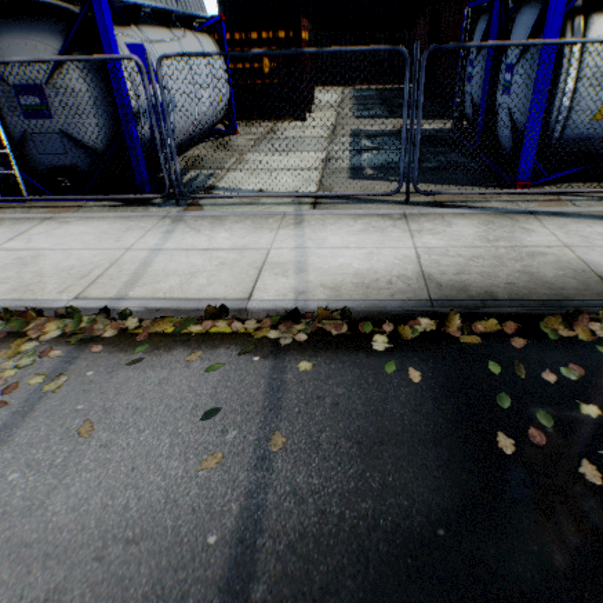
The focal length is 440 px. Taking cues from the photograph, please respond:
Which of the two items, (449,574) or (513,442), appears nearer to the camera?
(449,574)

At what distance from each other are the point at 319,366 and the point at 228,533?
1.62m

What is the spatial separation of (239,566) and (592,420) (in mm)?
2620

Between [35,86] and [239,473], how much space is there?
7184 millimetres

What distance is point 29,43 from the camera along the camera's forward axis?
6.95 m

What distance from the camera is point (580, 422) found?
3.07m

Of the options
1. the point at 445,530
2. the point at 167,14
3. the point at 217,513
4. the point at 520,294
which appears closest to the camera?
the point at 445,530

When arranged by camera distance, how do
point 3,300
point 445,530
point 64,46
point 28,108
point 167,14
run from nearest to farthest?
point 445,530 < point 3,300 < point 64,46 < point 28,108 < point 167,14

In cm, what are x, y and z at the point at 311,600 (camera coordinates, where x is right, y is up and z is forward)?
(5, -151, 219)

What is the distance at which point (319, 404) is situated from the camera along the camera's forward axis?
11.2 ft

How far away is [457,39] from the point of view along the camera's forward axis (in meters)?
14.8

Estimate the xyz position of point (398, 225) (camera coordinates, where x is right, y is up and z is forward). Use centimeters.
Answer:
(138, 107, 620)

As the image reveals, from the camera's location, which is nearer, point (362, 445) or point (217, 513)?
point (217, 513)

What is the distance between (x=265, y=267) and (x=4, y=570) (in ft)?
11.6

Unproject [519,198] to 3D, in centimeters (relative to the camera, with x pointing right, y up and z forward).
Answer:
(355, 167, 702)

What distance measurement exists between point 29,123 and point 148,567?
7.51m

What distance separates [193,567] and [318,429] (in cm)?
118

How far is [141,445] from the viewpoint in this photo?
3192 millimetres

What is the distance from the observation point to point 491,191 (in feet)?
22.3

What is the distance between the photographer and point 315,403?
344cm

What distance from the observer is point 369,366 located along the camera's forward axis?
380 centimetres

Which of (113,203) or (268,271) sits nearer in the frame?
(268,271)

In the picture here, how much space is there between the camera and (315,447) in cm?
305
